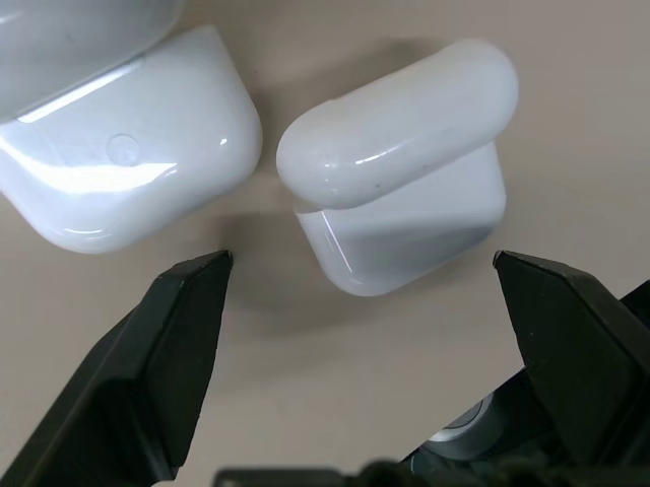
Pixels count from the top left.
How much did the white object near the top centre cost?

The photo doesn't show what it cost, so I can't tell.

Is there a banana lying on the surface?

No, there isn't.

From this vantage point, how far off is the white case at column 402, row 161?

~3.1 in

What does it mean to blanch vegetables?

Boil briefly, then cool in ice water

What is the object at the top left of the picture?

A glossy white earbud case

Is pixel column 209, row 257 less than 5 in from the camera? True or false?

true

